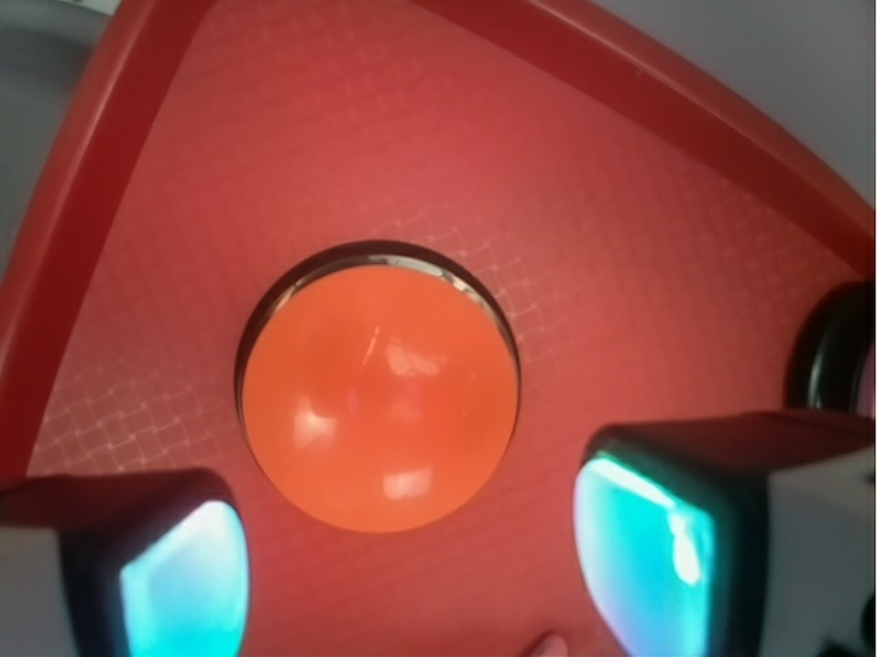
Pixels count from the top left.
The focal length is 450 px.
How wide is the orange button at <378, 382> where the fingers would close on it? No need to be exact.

about 7 cm

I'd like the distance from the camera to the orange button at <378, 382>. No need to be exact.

about 11 cm

